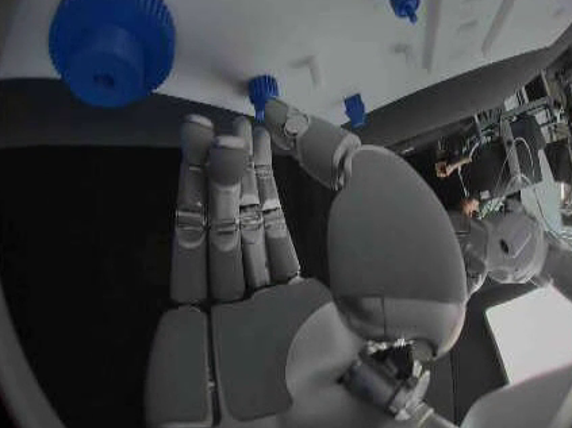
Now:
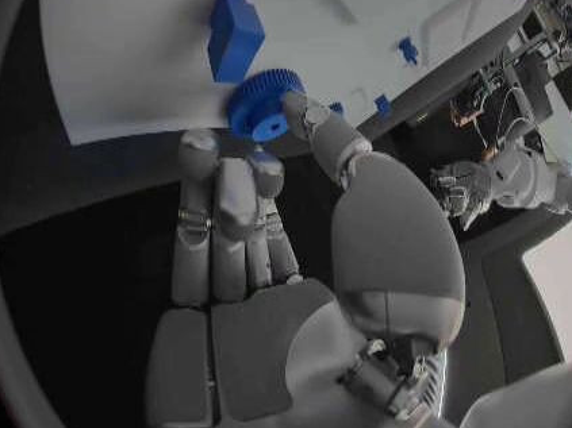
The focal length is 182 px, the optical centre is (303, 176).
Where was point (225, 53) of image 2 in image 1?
moved
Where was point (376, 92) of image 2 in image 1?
[346, 84]
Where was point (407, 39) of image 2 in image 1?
out of view
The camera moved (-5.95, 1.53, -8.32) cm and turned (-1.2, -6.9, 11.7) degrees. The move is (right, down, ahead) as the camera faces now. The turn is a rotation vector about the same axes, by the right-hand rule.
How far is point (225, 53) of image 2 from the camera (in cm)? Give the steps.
In image 1: it moved, so can't triangulate
Estimated depth ≈ 5.2 cm
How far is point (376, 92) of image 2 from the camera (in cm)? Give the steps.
In image 1: (346, 84)
Lens distortion: too large to triangulate
Estimated depth ≈ 23.3 cm
